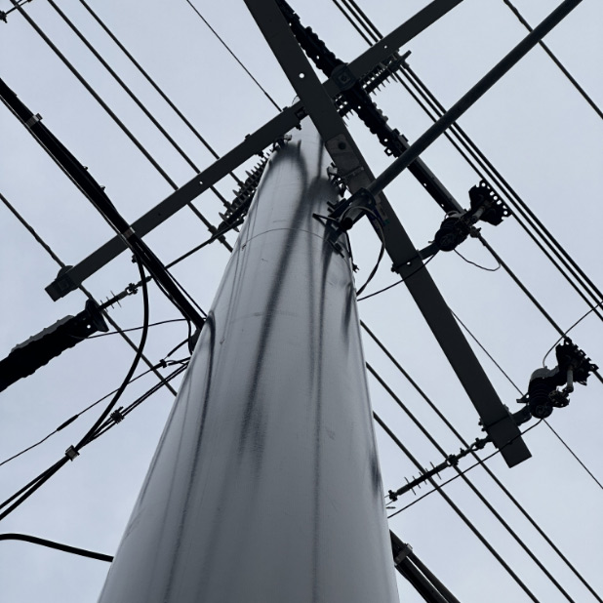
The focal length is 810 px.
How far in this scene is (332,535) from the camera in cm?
211

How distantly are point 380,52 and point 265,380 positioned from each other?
4.71 metres

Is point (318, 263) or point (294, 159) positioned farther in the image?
point (294, 159)

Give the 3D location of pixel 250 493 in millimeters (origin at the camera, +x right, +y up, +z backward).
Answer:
(-133, -499, -2109)

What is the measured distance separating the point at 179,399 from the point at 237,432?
64 centimetres

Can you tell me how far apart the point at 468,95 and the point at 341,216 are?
1268 mm

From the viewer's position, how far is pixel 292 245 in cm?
371

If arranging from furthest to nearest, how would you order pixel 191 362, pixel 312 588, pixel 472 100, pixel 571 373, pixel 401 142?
1. pixel 401 142
2. pixel 571 373
3. pixel 472 100
4. pixel 191 362
5. pixel 312 588

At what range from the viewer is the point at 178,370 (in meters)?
5.69

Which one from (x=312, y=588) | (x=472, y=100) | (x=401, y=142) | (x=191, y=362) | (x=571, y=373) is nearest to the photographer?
(x=312, y=588)

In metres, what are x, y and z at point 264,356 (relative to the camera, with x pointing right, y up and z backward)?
(-0.12, -0.18, -2.72)

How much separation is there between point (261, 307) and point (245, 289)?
0.26 meters

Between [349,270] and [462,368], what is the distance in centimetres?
274

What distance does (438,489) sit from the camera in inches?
320

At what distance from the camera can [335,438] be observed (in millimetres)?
2482

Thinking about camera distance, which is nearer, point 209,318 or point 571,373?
point 209,318

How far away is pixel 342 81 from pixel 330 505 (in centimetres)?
421

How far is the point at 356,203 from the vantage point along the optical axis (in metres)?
4.42

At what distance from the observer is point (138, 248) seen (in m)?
5.47

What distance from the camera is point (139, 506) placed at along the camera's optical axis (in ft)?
7.88

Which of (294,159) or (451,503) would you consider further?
(451,503)

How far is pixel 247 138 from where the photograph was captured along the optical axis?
21.8 ft

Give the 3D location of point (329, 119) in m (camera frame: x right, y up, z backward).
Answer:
(0.18, 1.16, -5.18)
